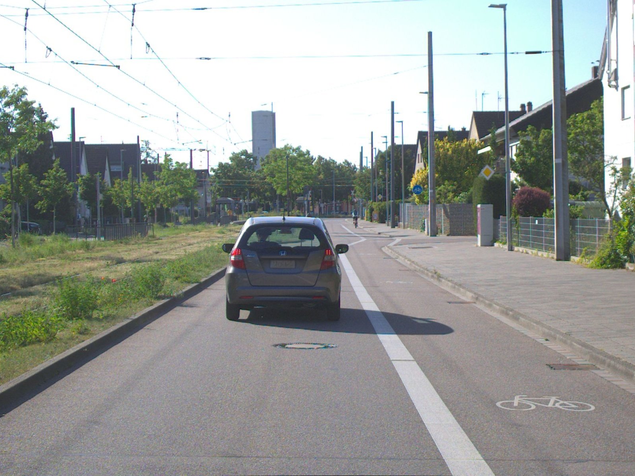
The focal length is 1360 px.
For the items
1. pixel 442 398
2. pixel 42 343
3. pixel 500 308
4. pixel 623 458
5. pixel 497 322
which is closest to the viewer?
pixel 623 458

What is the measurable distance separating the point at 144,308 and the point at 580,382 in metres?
9.44

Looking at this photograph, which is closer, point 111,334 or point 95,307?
point 111,334

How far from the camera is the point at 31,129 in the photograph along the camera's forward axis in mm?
48660

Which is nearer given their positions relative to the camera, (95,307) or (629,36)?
(95,307)

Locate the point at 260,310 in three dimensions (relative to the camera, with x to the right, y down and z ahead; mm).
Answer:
(-805, 1024, 19320)

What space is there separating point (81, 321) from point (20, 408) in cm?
781

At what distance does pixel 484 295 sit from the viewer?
25479 mm

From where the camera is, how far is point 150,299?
74.1 feet

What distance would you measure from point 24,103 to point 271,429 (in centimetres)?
4056

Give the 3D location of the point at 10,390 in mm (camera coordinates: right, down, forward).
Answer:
(-2446, 1209, 10868)

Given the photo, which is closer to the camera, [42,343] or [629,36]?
[42,343]

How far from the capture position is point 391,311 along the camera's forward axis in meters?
22.4

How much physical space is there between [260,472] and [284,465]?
0.65 feet

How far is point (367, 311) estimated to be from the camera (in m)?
22.0

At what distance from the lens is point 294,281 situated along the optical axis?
18.6m

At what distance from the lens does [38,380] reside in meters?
11.6

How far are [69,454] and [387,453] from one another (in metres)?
2.03

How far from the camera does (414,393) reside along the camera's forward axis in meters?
11.8

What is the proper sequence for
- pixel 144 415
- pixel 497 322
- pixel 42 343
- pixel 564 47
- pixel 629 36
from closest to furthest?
pixel 144 415, pixel 42 343, pixel 497 322, pixel 564 47, pixel 629 36

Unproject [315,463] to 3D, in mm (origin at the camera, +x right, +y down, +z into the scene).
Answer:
(-12, 1380, 8391)

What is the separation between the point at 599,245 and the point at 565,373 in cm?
2309

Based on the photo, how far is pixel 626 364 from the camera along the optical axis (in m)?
13.4
